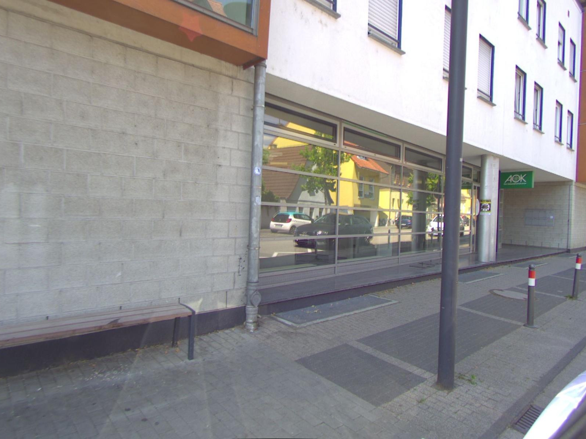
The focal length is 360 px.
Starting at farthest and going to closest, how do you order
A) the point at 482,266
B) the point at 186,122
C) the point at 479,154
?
the point at 479,154, the point at 482,266, the point at 186,122

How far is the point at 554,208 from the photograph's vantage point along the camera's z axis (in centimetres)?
1631

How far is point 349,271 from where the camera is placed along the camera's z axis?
7110 mm

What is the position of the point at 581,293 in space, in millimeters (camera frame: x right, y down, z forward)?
(5620, 1397, 7382)

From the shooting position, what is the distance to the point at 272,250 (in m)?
6.75

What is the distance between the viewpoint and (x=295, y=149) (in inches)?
340

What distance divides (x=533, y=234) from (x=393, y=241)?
1168cm

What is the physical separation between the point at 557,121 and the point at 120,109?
15177mm

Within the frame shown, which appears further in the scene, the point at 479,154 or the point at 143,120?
the point at 479,154

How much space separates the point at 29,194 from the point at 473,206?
483 inches

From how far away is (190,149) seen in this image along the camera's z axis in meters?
3.87

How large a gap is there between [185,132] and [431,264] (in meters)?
6.96

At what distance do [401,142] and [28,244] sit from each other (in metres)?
7.53

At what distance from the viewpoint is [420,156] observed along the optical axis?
11.0 metres

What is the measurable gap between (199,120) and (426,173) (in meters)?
9.36

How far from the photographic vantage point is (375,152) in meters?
7.70

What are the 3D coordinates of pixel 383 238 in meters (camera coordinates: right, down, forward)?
(2.17, 0.44, 8.89)

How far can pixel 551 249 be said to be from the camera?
53.7ft

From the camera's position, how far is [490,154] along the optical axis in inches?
395

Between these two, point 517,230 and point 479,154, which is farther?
point 517,230

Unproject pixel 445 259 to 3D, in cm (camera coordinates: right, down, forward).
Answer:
(416, 105, 1015)

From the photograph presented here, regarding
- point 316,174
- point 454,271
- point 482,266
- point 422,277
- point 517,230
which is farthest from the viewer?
point 517,230

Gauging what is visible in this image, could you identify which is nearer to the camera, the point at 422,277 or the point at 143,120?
the point at 143,120
